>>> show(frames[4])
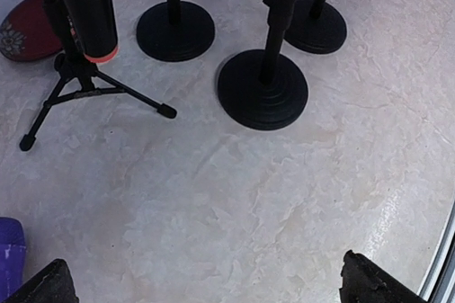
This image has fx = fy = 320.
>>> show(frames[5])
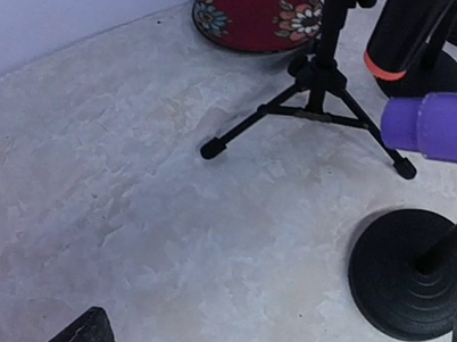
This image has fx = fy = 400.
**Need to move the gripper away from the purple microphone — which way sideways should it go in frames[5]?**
Left

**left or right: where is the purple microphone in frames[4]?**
Left

